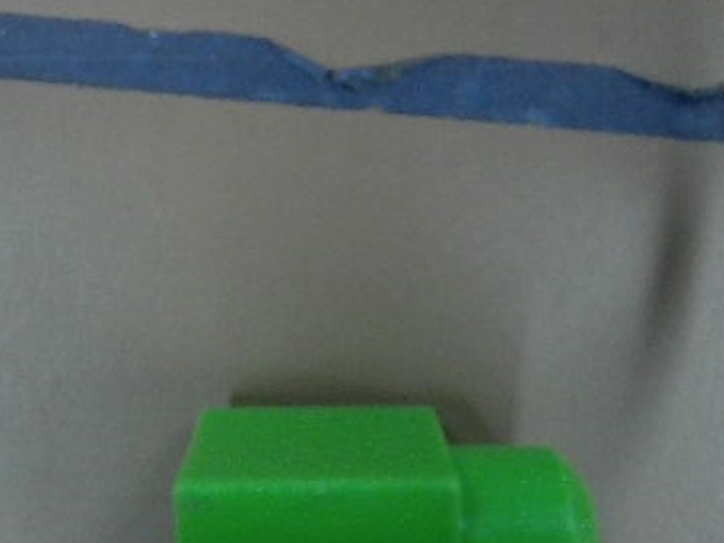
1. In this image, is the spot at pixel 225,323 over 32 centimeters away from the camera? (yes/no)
No
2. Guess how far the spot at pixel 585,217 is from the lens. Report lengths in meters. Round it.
0.15 meters
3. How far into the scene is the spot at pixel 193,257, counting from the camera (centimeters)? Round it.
15 centimeters
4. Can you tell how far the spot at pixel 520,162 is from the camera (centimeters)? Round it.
15 centimeters
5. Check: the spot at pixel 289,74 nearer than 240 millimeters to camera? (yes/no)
Yes
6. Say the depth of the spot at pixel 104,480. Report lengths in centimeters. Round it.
16 centimeters
